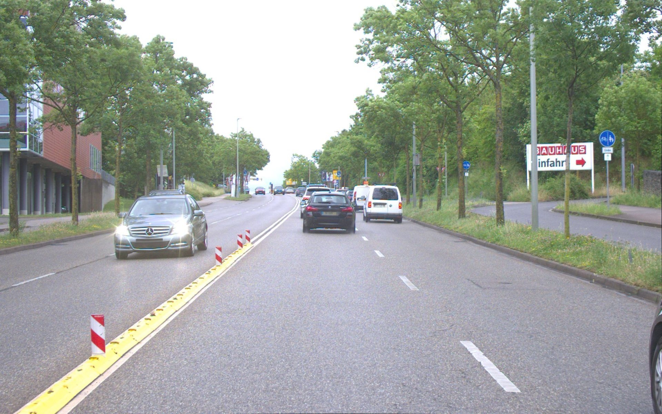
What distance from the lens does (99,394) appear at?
9.45 meters

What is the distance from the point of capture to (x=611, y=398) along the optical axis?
8880 mm

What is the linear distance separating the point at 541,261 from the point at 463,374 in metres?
16.6

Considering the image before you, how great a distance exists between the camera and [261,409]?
8188 mm

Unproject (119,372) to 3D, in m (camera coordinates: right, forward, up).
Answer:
(-1.73, 9.76, -1.39)

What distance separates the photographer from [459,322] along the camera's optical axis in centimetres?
1379

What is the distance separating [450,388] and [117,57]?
30453 millimetres

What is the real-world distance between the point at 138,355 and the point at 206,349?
74cm

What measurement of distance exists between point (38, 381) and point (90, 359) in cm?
92

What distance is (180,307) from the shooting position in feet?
47.1

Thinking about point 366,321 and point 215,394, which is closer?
point 215,394

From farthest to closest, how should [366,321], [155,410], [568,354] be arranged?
[366,321] → [568,354] → [155,410]

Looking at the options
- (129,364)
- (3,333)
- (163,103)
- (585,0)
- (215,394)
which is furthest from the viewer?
(163,103)

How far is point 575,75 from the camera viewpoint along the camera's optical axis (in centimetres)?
2601

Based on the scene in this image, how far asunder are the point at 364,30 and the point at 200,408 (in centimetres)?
4060

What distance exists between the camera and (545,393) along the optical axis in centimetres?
903

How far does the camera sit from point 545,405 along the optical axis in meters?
8.50

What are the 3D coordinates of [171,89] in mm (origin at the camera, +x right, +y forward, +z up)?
(-7480, 56089, 5347)

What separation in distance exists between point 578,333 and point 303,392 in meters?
5.01

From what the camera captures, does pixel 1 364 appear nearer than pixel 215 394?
No

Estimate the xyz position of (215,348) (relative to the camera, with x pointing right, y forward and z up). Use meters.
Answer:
(-1.08, 11.22, -1.38)

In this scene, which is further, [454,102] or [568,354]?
[454,102]

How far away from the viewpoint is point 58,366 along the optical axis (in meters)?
10.0
